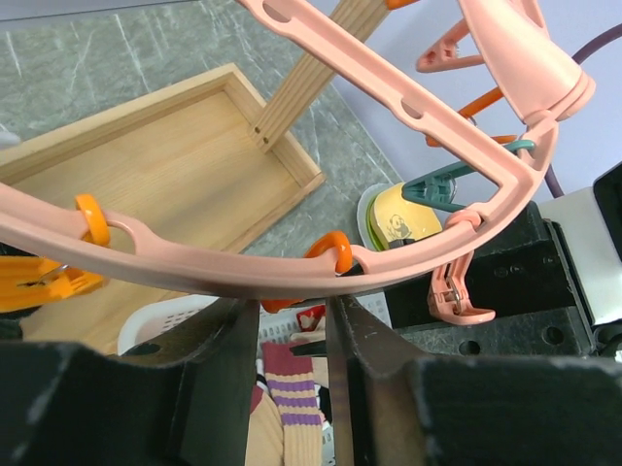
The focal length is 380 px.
The distance from the camera to the surface at (186,123) is five hundred sixty-three millimetres.
Compared with the surface at (144,387), the surface at (615,333) is farther from the lens by two hundred fourteen millimetres.
Comparing the surface at (392,263) and the surface at (186,186), the more distant object is the surface at (186,186).
